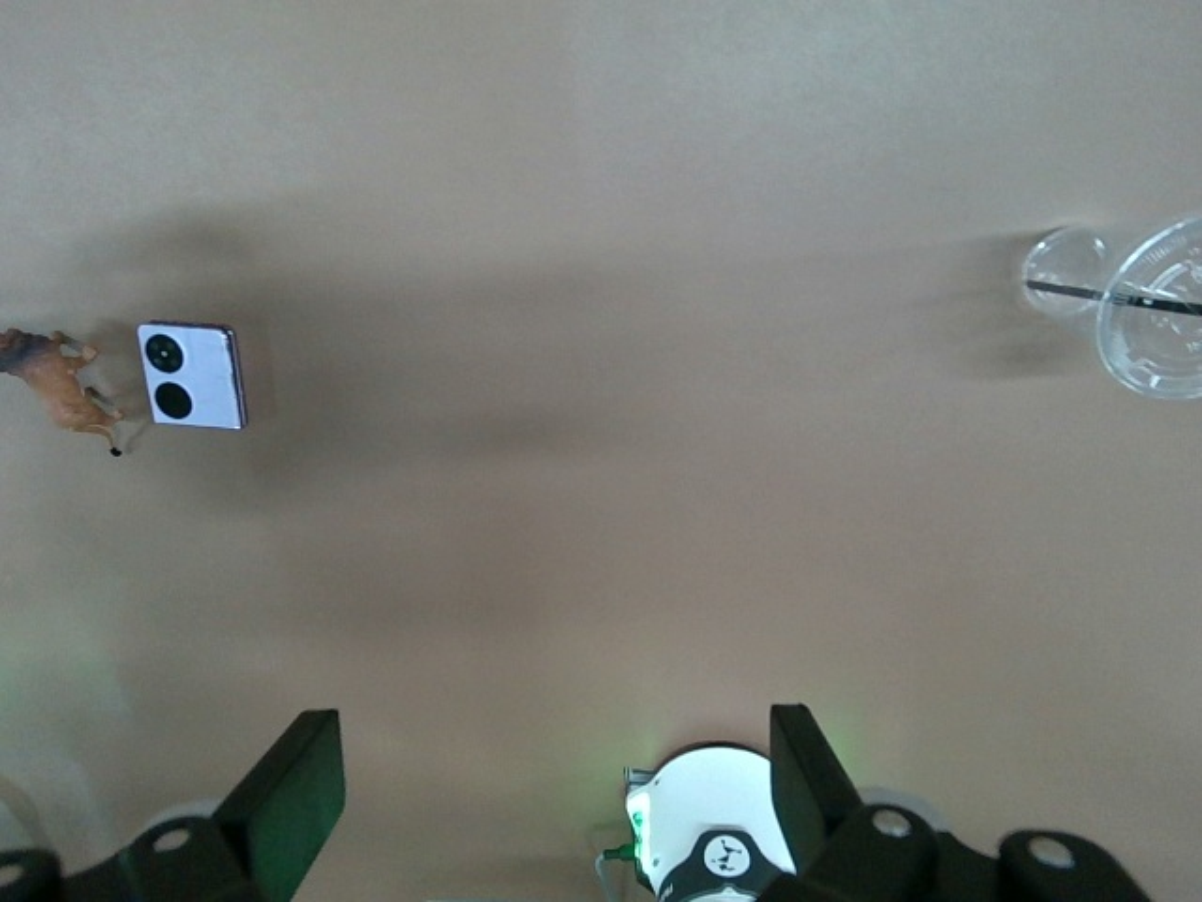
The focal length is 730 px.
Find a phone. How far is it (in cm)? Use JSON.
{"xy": [190, 357], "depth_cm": 57.5}
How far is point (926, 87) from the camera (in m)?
0.470
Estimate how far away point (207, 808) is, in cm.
79.4
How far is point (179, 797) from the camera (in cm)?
79.7
